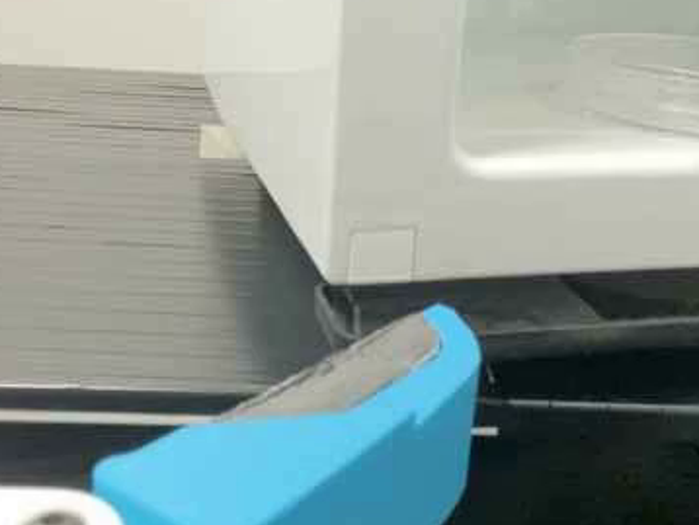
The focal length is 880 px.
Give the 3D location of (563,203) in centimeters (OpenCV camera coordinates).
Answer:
(5.8, -1.6, 24.0)

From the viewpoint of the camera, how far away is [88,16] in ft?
2.956

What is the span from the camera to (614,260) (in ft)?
0.814

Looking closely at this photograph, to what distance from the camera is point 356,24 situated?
21.4 centimetres

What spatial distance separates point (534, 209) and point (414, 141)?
39 millimetres

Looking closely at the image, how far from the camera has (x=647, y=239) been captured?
0.247 metres

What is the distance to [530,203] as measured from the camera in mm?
238

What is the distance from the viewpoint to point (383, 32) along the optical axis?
215 mm

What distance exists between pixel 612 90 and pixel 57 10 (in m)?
0.751

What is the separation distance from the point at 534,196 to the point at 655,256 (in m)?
0.041

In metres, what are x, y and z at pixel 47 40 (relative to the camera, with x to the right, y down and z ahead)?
(-0.316, -0.233, 0.909)

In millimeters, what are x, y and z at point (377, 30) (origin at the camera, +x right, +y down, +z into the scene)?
(7, -57, 215)

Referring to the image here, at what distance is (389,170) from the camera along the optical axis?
0.753ft

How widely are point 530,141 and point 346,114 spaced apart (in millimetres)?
66

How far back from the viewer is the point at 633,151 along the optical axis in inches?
9.75

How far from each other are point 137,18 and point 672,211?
76.4 cm

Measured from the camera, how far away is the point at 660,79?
10.87 inches
